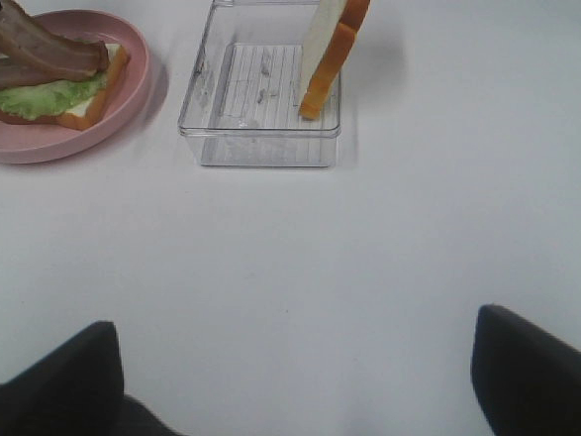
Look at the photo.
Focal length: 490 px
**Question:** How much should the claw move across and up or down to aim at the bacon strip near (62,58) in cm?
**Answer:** left: 19.8 and up: 4.7

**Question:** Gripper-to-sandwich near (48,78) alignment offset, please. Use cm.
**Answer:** left: 21.1 and up: 3.0

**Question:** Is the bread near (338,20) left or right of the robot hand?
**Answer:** right

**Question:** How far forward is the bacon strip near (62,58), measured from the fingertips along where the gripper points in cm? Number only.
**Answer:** 38.3

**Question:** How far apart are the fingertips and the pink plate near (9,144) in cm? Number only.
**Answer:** 43.0

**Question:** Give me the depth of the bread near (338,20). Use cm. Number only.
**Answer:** 37.7

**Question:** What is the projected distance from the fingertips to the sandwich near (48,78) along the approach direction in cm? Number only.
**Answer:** 37.6

